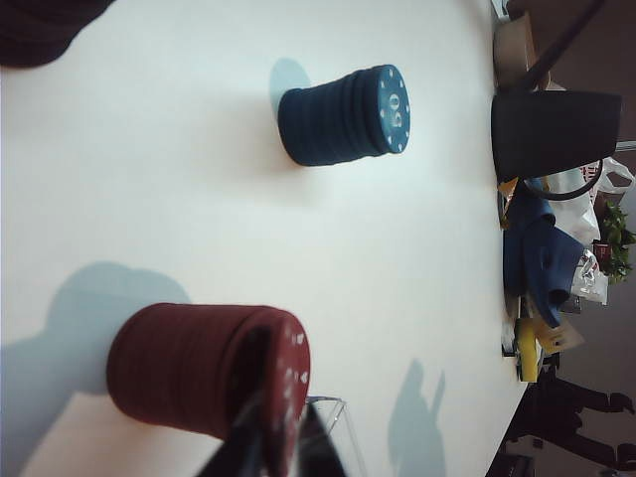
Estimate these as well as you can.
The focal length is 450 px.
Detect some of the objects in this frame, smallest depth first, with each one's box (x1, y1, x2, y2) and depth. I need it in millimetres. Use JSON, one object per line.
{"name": "blue poker chip", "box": [377, 65, 410, 153], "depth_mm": 201}
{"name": "yellow object", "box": [498, 178, 519, 230], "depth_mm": 750}
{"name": "yellow object", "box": [534, 318, 584, 354], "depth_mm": 851}
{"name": "yellow object", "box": [517, 318, 538, 383], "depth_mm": 871}
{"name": "white plastic bag", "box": [571, 249, 608, 305], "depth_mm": 1042}
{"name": "green plant", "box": [601, 201, 636, 284], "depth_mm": 1632}

